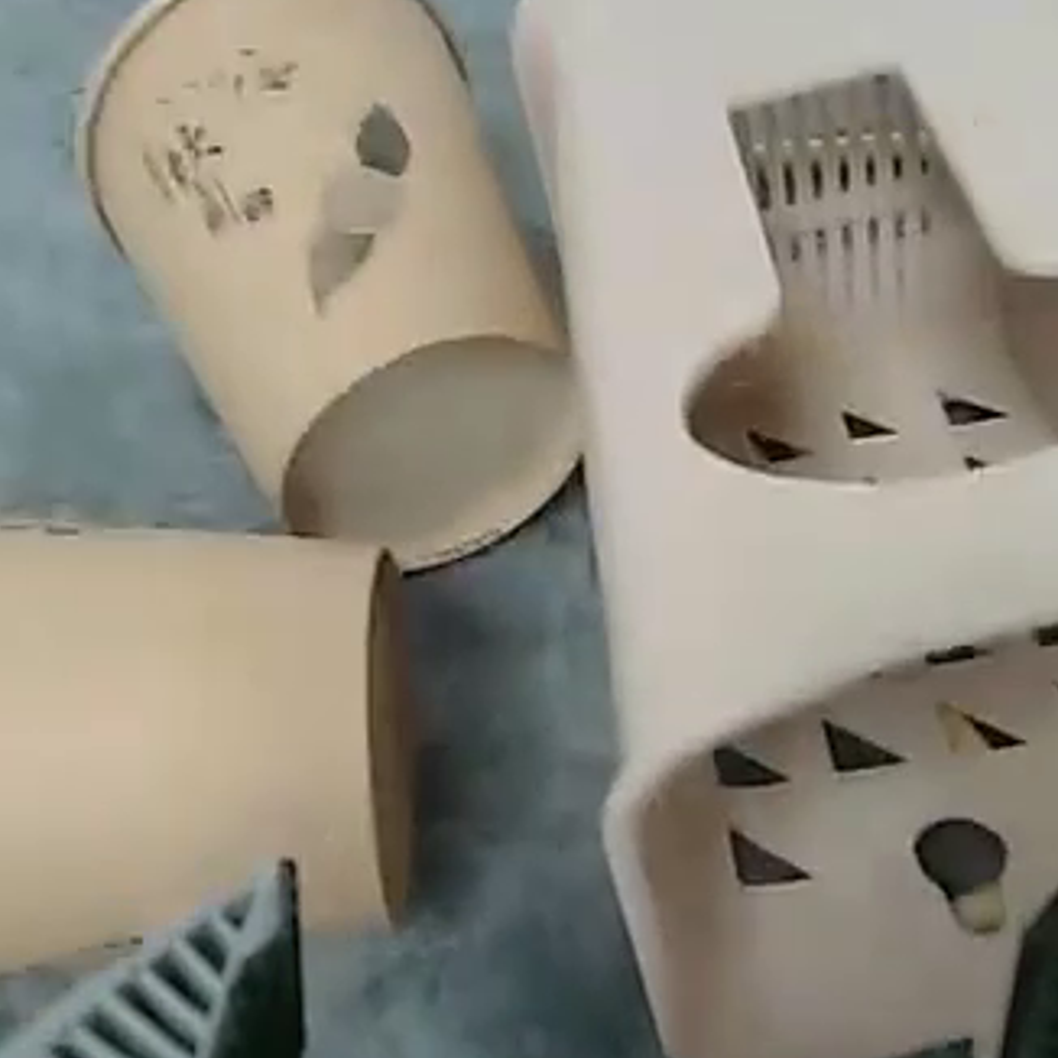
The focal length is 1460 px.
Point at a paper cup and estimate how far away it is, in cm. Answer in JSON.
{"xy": [283, 160], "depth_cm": 22.0}
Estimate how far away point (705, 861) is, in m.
0.202
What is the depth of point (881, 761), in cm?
21.0
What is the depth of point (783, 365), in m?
0.238
